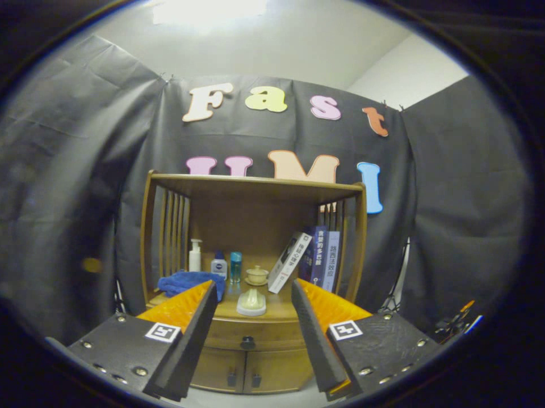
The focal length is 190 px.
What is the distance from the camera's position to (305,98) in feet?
3.113

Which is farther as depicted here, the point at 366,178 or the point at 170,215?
the point at 366,178

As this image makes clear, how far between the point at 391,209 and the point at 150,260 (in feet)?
3.578

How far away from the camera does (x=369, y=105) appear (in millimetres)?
999

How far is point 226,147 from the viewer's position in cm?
84.3

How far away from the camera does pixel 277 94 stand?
3.107ft

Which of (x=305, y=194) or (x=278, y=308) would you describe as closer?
(x=278, y=308)

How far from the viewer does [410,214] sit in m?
0.889

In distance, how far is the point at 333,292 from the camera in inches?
19.96

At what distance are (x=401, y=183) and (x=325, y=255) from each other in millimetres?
760

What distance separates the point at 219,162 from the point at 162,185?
40.9 centimetres

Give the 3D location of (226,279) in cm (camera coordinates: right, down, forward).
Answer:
(-17.6, 33.9, 66.1)

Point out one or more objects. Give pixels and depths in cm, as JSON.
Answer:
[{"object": "pale green holder", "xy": [251, 302], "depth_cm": 40.1}, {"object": "white pump bottle", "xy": [195, 255], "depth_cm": 62.7}, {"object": "wooden cabinet", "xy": [253, 249], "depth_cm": 74.3}, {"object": "dark round knob", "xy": [247, 342], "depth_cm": 33.2}, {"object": "blue cloth", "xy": [188, 281], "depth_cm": 44.6}, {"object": "lidded cup", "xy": [257, 275], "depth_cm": 61.2}]

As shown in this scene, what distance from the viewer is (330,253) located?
1.711ft

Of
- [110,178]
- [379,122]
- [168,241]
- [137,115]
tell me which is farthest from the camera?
[379,122]

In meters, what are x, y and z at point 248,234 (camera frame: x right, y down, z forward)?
(-0.098, 0.143, 0.749)

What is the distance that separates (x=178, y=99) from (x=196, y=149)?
1.596 ft

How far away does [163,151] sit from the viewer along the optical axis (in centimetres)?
79.6
